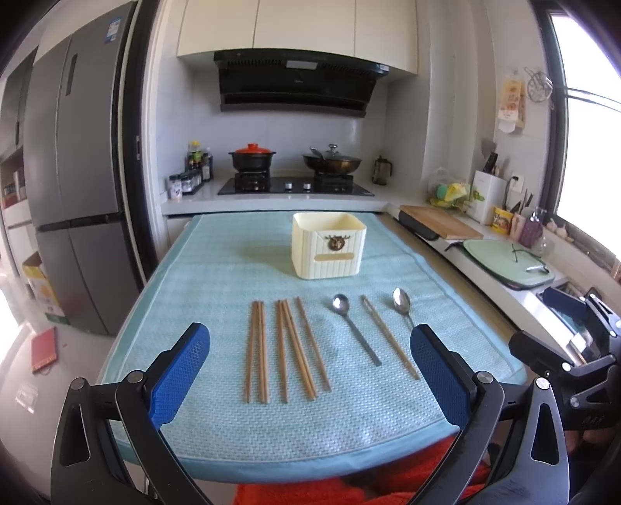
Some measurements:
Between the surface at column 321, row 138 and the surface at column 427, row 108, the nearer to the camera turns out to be the surface at column 427, row 108.
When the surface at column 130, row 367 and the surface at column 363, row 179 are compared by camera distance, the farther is the surface at column 363, row 179.
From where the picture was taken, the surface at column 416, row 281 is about 59.2 cm away.
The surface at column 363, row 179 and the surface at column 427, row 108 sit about 70.1 cm from each other.
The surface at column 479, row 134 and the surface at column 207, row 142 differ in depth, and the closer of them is the surface at column 479, row 134.
